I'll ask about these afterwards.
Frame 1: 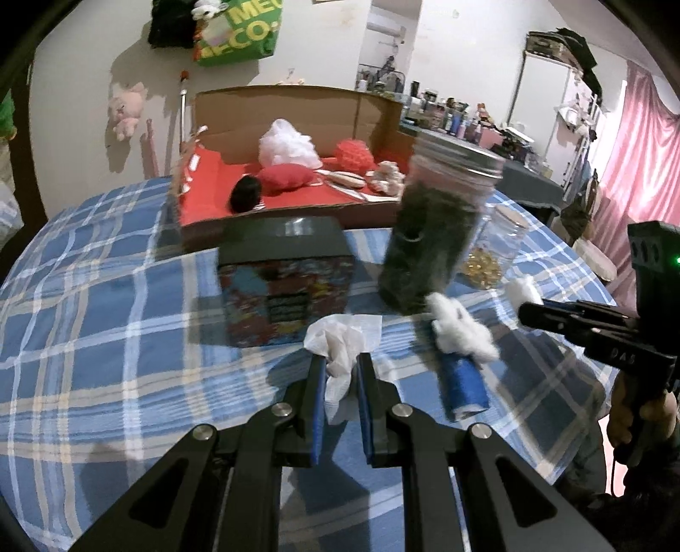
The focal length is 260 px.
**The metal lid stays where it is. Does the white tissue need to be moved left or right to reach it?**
right

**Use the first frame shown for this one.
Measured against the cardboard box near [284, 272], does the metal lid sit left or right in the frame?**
right

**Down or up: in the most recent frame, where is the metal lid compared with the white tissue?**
up

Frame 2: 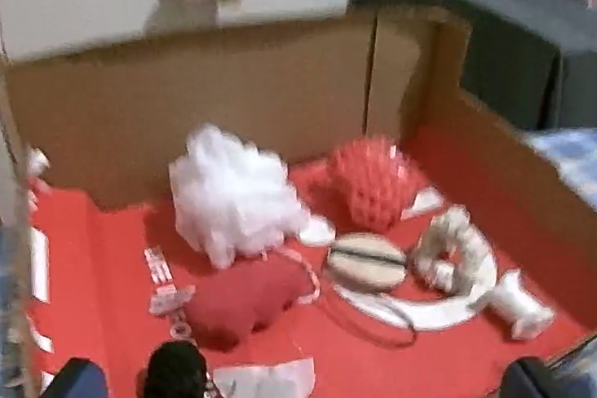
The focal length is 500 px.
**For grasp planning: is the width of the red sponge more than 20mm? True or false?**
true

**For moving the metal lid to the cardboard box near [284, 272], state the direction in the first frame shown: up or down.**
down

